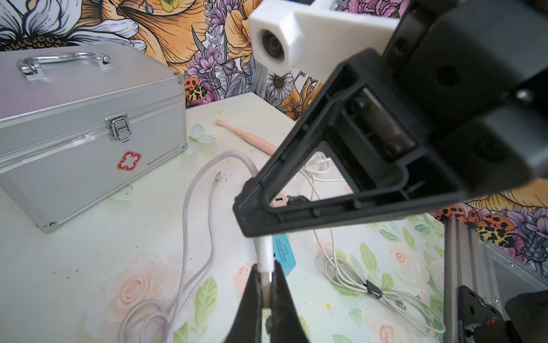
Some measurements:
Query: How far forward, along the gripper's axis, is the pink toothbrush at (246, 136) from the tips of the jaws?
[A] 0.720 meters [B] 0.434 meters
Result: [B] 0.434 meters
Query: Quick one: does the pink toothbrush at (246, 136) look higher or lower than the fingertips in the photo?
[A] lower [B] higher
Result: [B] higher
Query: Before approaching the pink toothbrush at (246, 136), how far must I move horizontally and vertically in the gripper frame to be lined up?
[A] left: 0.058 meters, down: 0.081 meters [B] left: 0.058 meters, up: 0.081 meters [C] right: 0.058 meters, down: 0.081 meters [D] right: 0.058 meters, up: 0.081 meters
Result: [A] left: 0.058 meters, down: 0.081 meters
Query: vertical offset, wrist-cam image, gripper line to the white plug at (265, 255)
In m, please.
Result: Up: 0.016 meters
